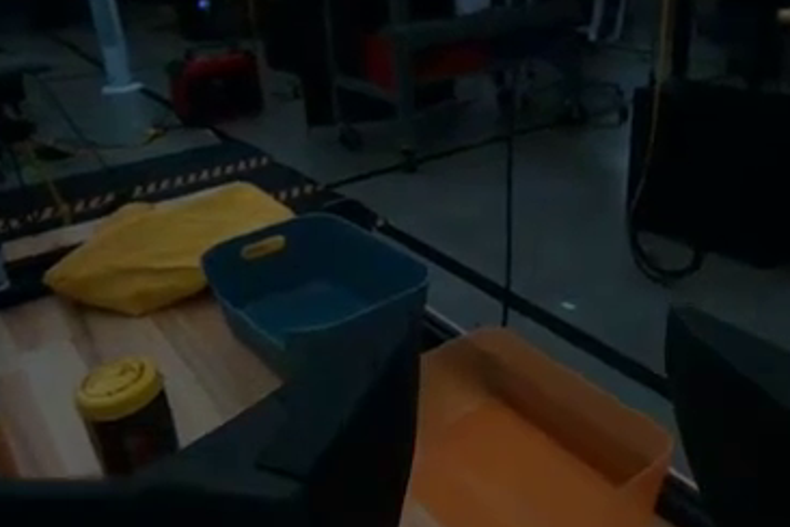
Measured only along the gripper's pointing direction, how far away from the fingertips is the spice jar located at (124,404)? Tell me briefly.

Roughly 25.6 cm ahead of the tips.

Camera view: the spice jar located at (124,404) left or right of the gripper? Tell me briefly.

Left, judging by the image.

